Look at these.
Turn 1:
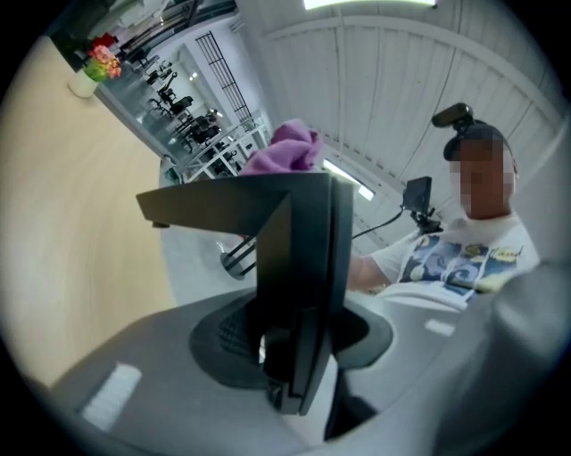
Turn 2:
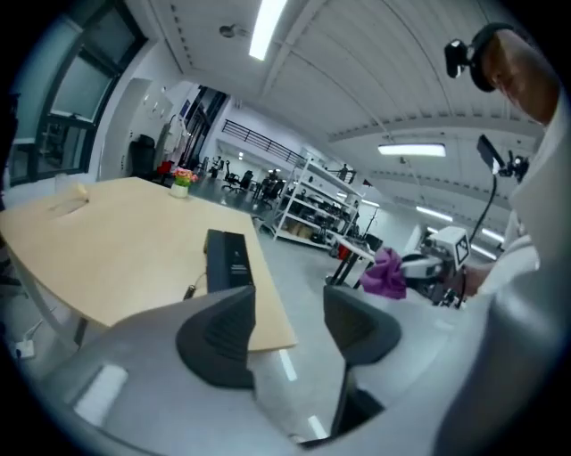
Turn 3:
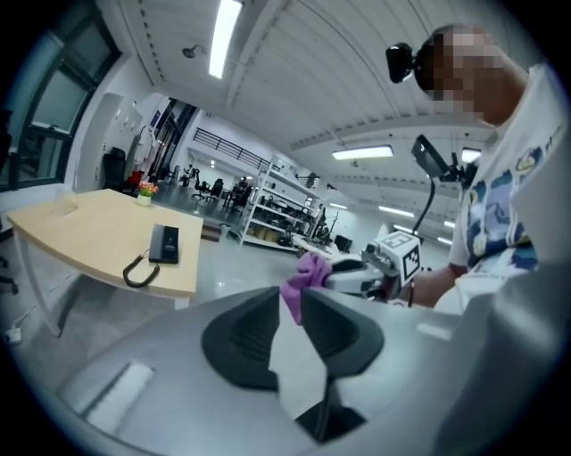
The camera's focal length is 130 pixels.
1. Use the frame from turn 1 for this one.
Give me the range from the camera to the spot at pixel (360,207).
2.98 meters.
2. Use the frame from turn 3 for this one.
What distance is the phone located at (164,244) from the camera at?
0.43 meters.
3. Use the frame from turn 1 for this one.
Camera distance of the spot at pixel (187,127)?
3.39 meters.
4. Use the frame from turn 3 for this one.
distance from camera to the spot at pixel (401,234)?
0.23 meters.
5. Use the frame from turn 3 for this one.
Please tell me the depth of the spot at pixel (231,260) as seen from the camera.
2.06 meters.
